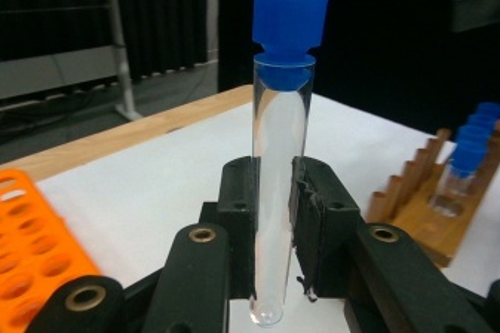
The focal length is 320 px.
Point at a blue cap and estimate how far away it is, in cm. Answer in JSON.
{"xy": [466, 156], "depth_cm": 18.8}
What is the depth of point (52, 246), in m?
0.212
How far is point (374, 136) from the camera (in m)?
0.471
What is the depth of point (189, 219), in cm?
30.6
